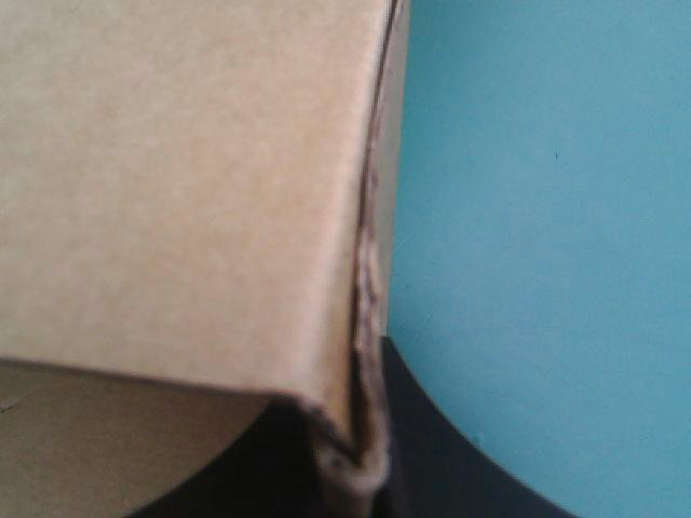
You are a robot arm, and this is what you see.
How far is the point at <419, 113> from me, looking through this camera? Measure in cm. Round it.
35 centimeters
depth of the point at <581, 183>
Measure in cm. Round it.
31 centimeters
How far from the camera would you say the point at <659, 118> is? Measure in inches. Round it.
13 inches
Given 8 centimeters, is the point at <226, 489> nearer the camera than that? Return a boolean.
True
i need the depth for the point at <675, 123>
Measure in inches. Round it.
12 inches
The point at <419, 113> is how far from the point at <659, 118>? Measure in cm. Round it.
14 centimeters
